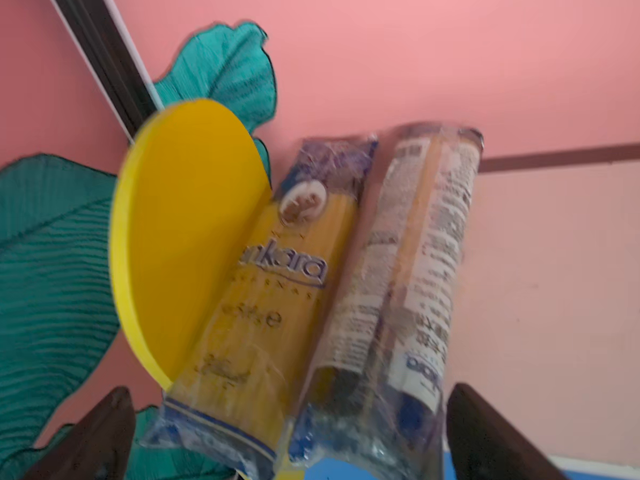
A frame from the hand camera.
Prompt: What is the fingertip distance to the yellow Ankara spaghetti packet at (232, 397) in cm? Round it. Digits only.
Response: 11

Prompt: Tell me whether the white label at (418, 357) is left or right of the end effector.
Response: right

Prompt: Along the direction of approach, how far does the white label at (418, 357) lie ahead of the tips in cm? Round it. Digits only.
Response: 6

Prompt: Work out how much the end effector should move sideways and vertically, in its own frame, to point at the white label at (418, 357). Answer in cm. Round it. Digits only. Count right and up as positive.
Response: (6, -6)

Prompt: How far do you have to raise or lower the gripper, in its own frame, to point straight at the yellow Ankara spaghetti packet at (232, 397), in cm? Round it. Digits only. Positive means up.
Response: -8

